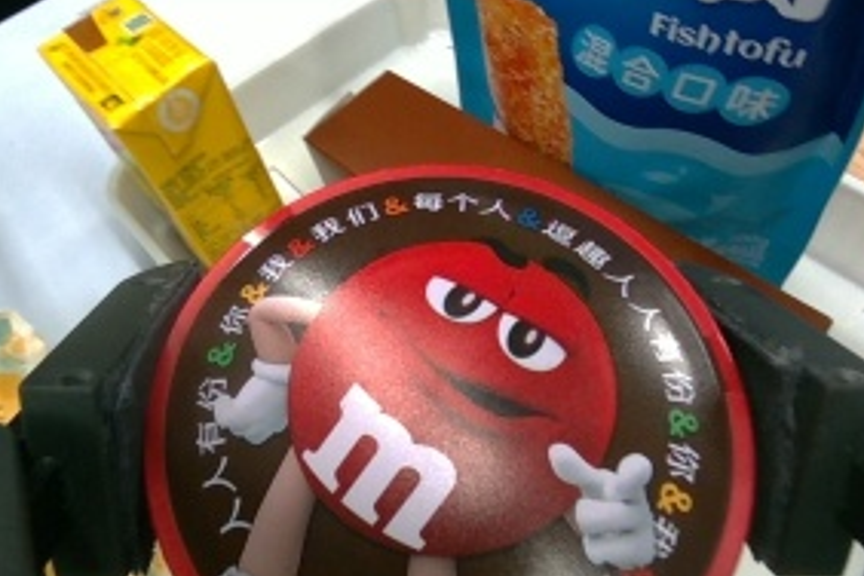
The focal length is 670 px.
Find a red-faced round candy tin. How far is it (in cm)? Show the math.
Pixel: (445, 409)
Edges: (151, 409), (746, 409)
Apparent size = 746 − 151 = 595 px
True size ≈ 6.7 cm
Depth = focal length × true size / apparent size = 670 × 6.7 / 595 = 7.5 cm
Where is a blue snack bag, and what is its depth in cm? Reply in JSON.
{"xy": [721, 56], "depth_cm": 16.8}
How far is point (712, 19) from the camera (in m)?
0.16
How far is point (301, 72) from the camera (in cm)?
33.8
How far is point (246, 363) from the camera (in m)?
0.08
